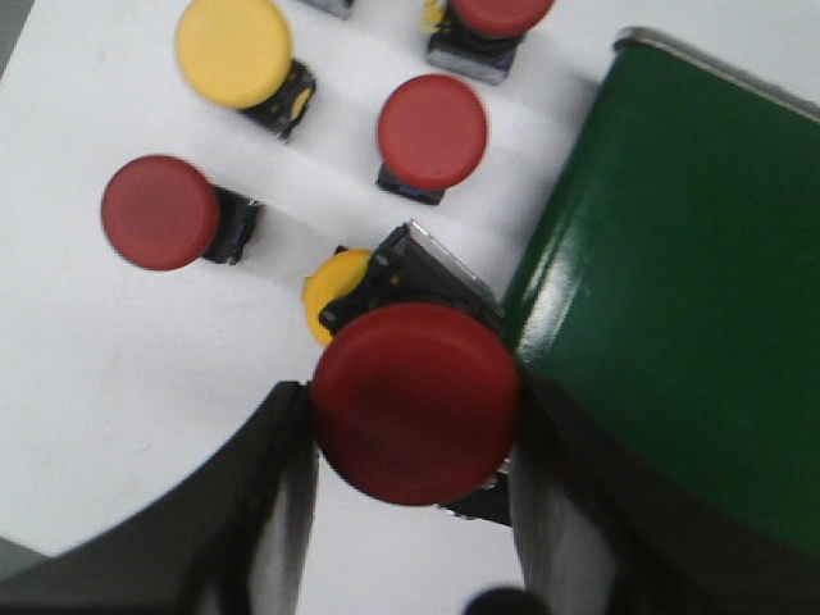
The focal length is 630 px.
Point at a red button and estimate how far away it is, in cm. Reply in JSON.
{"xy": [414, 390], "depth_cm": 10.8}
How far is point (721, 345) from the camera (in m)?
0.23
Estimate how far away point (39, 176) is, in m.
0.28
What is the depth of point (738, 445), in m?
0.23
